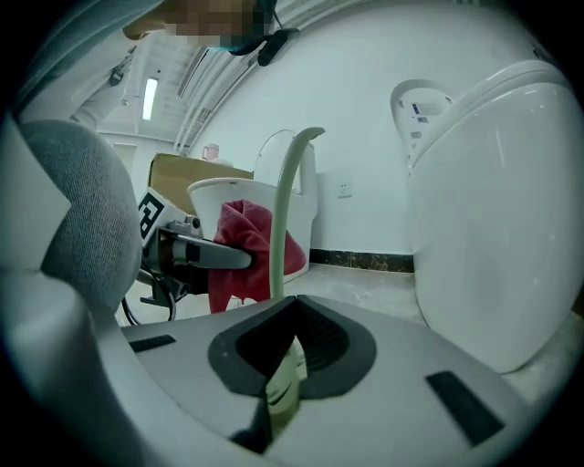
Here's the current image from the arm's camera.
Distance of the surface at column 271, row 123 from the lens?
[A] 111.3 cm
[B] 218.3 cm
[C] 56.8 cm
A
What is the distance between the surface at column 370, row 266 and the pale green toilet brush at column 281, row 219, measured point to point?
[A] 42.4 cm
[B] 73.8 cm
B
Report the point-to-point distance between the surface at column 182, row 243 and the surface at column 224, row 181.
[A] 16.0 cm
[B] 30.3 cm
B
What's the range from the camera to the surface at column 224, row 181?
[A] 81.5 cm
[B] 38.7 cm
B
